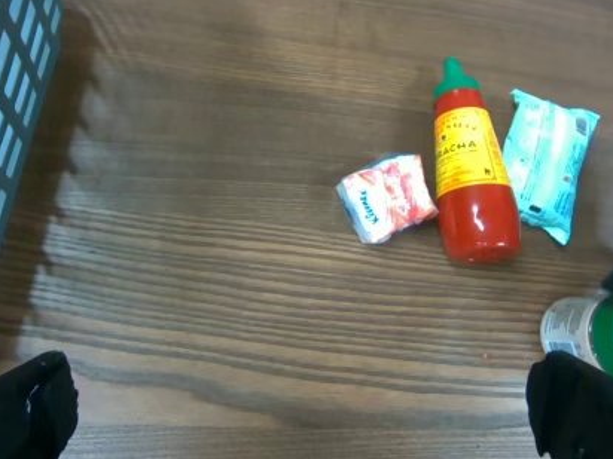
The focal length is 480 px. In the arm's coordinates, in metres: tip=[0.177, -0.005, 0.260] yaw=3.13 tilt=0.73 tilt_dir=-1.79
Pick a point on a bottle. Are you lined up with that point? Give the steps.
Bottle: at (475, 192)
Where the gripper would land if lowered vertically: (238, 342)
Offset right in the picture ≈ 0.171 m
Offset up in the picture ≈ 0.112 m
Picture right, in the arm's axes = (cos(yaw), sin(yaw)) = (cos(3.13), sin(3.13)) = (-1.000, 0.012)
Picture up, in the arm's axes = (-sin(yaw), cos(yaw)) = (-0.012, -1.000)
Move = offset right × picture right + offset up × picture up = 0.171 × (-1.000, 0.012) + 0.112 × (-0.012, -1.000) = (-0.172, -0.110) m
Goal = tip + move = (0.177, -0.005) + (-0.172, -0.110) = (0.005, -0.115) m
Length of the move = √((-0.172)² + (-0.110)²) = 0.204 m
Lined up (within 0.02 m)? 0.204 ≥ 0.02, so no
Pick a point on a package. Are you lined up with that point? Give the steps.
Package: at (551, 129)
Where the gripper would land if lowered vertically: (238, 342)
Offset right in the picture ≈ 0.259 m
Offset up in the picture ≈ 0.179 m
Picture right, in the arm's axes = (cos(yaw), sin(yaw)) = (cos(3.13), sin(3.13)) = (-1.000, 0.012)
Picture up, in the arm's axes = (-sin(yaw), cos(yaw)) = (-0.012, -1.000)
Move = offset right × picture right + offset up × picture up = 0.259 × (-1.000, 0.012) + 0.179 × (-0.012, -1.000) = (-0.261, -0.176) m
Goal = tip + move = (0.177, -0.005) + (-0.261, -0.176) = (-0.084, -0.181) m
Length of the move = √((-0.261)² + (-0.176)²) = 0.315 m
Lined up (within 0.02 m)? 0.315 ≥ 0.02, so no
